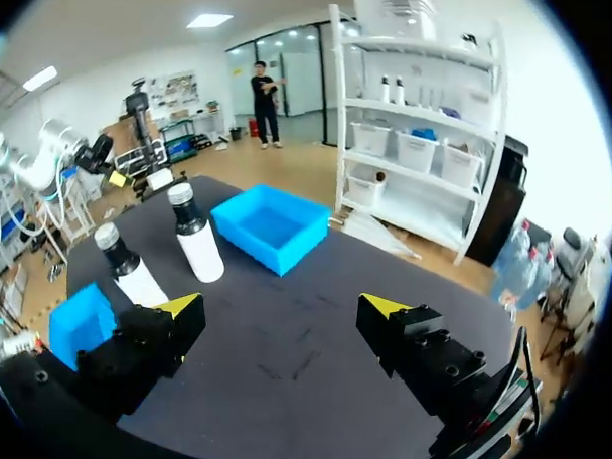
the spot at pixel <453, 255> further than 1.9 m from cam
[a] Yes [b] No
b
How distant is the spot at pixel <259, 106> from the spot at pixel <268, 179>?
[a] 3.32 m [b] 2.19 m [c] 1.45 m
c
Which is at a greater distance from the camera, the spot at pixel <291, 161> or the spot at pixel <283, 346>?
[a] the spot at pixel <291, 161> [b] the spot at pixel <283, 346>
a
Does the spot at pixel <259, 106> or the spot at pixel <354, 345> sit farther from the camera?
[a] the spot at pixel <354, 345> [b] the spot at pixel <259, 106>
b
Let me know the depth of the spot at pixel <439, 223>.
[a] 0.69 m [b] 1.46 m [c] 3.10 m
b
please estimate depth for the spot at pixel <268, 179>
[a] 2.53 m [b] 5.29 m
a
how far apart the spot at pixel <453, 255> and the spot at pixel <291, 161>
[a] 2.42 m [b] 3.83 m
a
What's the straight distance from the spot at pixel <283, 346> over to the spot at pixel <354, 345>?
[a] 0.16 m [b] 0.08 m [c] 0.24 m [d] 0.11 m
d
